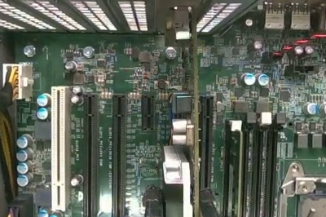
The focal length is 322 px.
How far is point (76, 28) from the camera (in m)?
0.208
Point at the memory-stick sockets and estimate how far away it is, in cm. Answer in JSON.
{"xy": [250, 165], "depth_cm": 23.4}
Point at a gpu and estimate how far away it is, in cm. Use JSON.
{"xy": [178, 191], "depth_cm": 13.0}
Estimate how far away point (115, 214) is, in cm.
23.2
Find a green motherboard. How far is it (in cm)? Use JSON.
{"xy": [135, 60], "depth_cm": 23.1}
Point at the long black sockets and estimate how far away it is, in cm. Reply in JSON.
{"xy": [118, 158], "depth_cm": 23.2}
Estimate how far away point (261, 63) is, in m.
0.232
